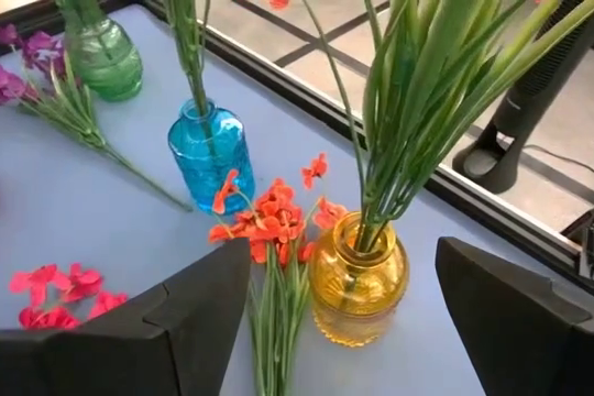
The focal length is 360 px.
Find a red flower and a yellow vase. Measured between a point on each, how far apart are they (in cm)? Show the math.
Red flower: pixel (311, 172), depth ≈ 31.7 cm
Yellow vase: pixel (358, 279), depth ≈ 20.0 cm
Offset in the image plane ≈ 7.3 cm
Depth offset = 31.7 - 20.0 = 11.7 cm
Total distance = sqrt(offset in the image plane^2 + depth offset^2) = sqrt(7.3^2 + 11.7^2) = 13.8 cm
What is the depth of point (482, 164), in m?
1.39
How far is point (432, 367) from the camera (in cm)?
26.8
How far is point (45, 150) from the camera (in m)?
0.39
